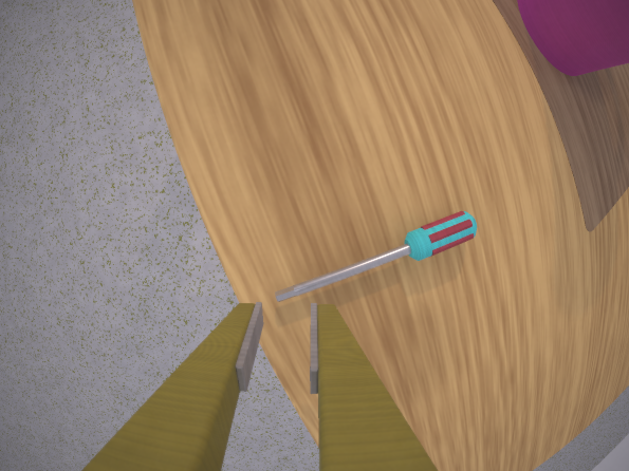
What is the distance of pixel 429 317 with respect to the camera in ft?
0.584

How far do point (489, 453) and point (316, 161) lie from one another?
30.5 centimetres

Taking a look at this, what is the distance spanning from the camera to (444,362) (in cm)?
18.6

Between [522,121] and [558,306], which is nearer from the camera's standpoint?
[522,121]

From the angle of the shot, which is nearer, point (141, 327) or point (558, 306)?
point (558, 306)

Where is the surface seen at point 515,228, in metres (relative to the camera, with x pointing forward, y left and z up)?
(0.176, -0.131, 0.005)

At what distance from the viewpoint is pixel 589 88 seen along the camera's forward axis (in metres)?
0.166

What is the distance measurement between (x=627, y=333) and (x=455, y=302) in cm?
29.4

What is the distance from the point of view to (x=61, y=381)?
1090 millimetres

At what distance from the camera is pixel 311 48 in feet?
0.472

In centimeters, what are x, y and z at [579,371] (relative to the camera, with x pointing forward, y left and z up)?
(21.7, -27.0, -13.7)

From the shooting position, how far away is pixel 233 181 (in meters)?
0.152

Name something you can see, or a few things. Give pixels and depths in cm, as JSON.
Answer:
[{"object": "screwdriver", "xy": [414, 246], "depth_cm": 15.3}]

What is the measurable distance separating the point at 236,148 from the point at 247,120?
0.59 inches

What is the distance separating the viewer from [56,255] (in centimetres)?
100.1

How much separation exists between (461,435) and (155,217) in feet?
3.638

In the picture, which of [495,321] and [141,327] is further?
[141,327]

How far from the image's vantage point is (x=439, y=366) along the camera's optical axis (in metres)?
0.186
